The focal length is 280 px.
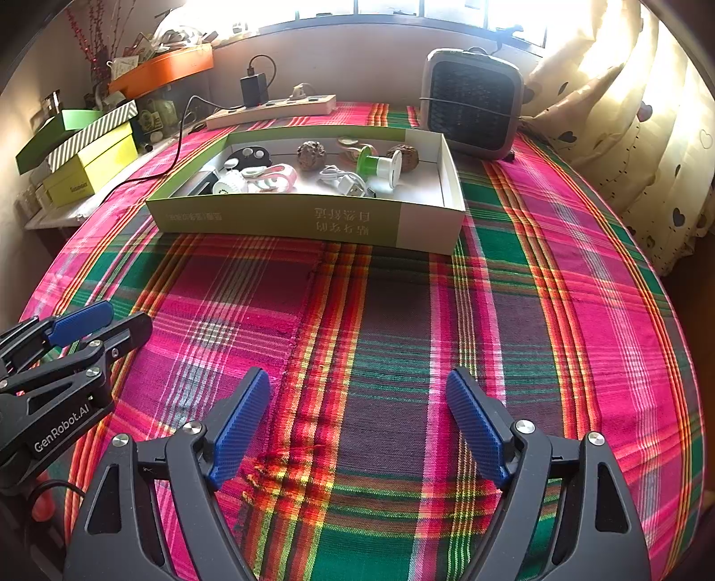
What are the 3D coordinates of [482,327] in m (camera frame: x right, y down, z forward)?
(0.068, 0.015, 0.137)

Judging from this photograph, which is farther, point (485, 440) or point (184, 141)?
point (184, 141)

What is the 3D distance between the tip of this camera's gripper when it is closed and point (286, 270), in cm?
7.7

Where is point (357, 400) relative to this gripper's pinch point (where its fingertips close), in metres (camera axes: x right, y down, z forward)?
(0.000, 0.007, -0.014)

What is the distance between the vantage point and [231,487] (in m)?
0.088

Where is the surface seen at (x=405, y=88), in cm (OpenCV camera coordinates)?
(10.8, -45.5, 45.8)

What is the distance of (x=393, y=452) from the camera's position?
0.100 m

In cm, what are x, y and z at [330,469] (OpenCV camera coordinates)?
(-1.0, 6.9, 9.6)

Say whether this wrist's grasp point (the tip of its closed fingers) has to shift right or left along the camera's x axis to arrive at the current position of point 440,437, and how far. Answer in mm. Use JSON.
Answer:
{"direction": "right", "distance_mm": 35}

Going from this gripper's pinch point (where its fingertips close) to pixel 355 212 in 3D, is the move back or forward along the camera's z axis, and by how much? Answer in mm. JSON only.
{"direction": "forward", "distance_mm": 23}

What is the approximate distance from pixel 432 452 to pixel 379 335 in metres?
0.062

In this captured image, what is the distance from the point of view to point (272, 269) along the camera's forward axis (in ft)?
0.538

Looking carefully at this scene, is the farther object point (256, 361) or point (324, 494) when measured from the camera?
point (256, 361)

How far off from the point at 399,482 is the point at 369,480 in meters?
0.012

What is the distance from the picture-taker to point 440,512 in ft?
0.270

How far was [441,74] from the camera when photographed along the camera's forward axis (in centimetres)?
21.5

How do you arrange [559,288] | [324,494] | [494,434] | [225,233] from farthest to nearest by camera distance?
[225,233], [559,288], [324,494], [494,434]

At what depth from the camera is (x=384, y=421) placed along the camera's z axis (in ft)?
0.358

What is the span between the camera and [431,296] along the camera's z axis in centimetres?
15.0

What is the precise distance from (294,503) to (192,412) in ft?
0.211

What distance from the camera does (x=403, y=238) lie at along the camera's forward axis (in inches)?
6.41

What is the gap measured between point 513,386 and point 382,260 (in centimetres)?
10.4

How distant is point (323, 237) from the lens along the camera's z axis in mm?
173

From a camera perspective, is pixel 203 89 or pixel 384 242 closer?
pixel 384 242

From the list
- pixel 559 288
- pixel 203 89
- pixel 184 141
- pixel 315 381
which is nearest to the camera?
pixel 315 381

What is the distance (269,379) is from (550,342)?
0.153 metres

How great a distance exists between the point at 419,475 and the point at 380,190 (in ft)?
0.660
